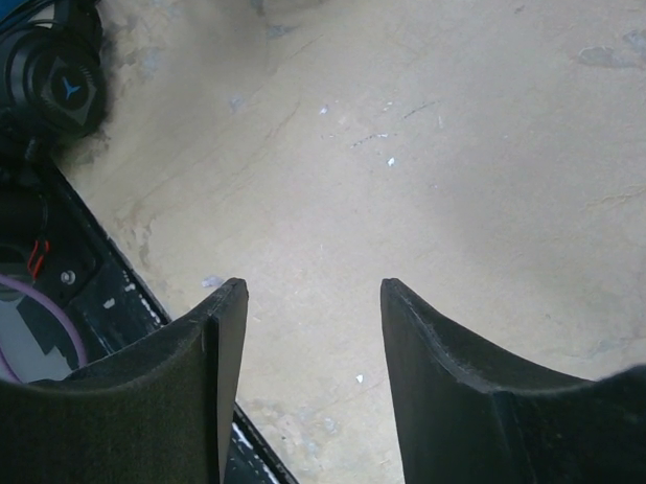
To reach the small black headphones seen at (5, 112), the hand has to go left.
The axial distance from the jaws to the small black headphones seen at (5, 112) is 0.235 m.
